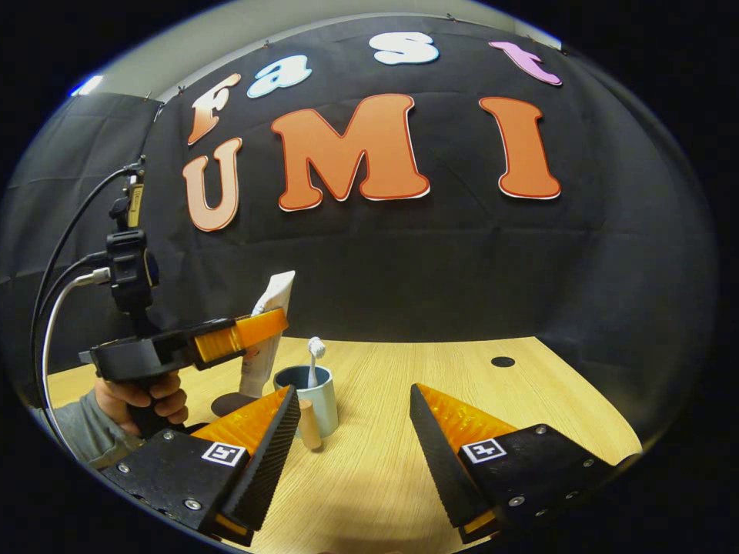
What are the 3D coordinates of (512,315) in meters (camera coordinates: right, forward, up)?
(0.348, 0.520, -0.100)

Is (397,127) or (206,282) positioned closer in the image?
(397,127)

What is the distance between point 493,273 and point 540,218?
185 millimetres

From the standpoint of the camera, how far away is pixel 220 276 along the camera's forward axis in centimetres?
68.5

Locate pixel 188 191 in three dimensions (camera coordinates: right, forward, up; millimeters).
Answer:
(-604, 626, 339)

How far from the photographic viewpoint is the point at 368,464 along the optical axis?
207 millimetres

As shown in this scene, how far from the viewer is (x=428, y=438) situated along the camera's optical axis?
0.095m

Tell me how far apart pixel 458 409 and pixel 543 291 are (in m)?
0.529

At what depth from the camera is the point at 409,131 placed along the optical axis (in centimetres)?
45.2

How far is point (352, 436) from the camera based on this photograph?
0.865ft

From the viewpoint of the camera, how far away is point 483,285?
1.709ft

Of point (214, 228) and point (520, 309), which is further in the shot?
point (214, 228)

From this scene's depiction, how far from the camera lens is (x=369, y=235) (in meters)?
0.549

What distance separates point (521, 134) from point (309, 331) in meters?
0.799

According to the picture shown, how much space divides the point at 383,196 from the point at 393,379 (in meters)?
0.422

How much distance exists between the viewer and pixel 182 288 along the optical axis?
70.8 cm

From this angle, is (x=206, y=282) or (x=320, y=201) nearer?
(x=320, y=201)

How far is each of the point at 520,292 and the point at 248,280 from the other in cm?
72.8

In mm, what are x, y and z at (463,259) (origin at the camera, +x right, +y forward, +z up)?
(206, 516, 44)

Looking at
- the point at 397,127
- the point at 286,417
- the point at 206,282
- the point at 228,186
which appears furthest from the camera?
the point at 206,282

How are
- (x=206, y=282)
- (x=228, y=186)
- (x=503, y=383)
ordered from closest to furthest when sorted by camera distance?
(x=503, y=383) → (x=228, y=186) → (x=206, y=282)

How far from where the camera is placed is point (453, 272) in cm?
53.1

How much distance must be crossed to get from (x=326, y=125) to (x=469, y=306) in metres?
0.591
